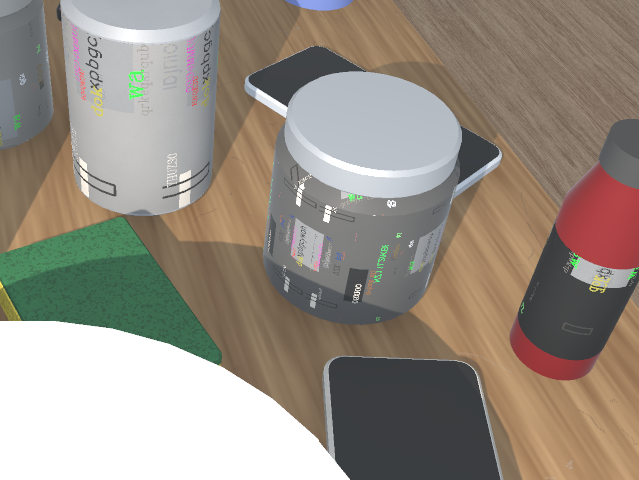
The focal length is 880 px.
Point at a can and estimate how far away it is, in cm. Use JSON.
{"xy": [141, 100], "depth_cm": 40.9}
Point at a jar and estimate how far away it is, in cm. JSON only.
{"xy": [359, 196], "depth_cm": 37.0}
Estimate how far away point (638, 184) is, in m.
0.343
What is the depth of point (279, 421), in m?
0.240
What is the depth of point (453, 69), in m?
2.300
